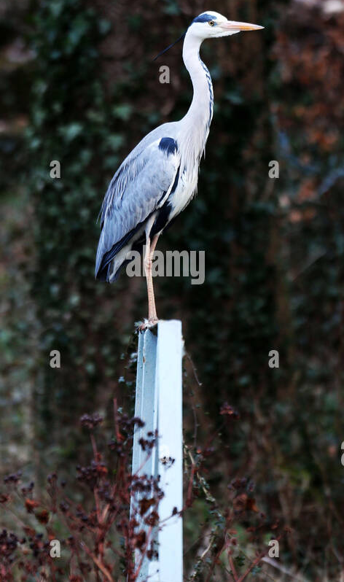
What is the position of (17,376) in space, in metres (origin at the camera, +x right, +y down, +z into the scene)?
(-1.45, 0.80, 10.15)

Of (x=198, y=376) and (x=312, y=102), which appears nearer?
(x=198, y=376)

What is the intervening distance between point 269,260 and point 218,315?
0.55m

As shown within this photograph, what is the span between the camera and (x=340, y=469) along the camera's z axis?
7.29m

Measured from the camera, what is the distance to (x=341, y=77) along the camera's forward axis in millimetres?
11747

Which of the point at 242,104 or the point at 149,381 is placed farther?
the point at 242,104

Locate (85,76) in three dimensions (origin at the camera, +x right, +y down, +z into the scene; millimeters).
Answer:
(-559, -1390, 7027)

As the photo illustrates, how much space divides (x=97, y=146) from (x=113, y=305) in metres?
1.03

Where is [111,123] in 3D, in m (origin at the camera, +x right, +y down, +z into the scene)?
(-0.38, -1.07, 6.94)

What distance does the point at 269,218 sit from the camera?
285 inches

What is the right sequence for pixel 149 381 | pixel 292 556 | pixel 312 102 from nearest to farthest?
1. pixel 149 381
2. pixel 292 556
3. pixel 312 102

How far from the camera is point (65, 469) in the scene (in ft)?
22.8

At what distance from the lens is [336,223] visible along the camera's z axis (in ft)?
34.3

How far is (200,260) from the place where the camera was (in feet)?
22.9

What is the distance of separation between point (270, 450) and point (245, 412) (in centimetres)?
29

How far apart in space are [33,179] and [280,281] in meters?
1.81

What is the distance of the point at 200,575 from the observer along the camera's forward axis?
581 cm

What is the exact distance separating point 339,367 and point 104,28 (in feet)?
9.67

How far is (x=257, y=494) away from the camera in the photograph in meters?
6.96

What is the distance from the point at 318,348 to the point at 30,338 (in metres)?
2.53

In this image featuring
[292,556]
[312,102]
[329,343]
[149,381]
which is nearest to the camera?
[149,381]

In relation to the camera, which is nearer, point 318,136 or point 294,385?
point 294,385

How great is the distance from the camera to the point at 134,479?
3.68 meters
